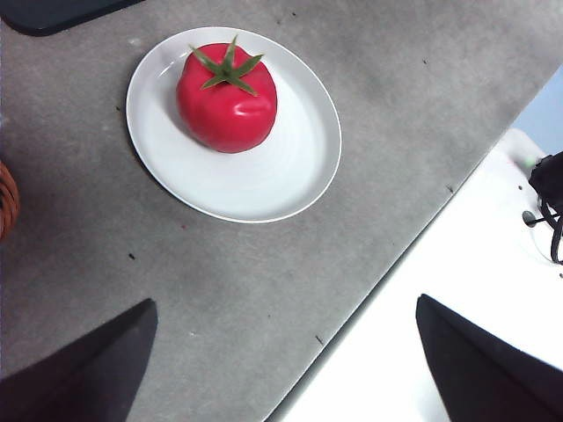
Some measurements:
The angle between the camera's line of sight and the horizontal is 63°.
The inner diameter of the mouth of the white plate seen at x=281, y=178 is 175 millimetres.
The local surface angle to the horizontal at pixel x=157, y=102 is 13°.
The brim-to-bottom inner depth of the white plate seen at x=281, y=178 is 14 millimetres.
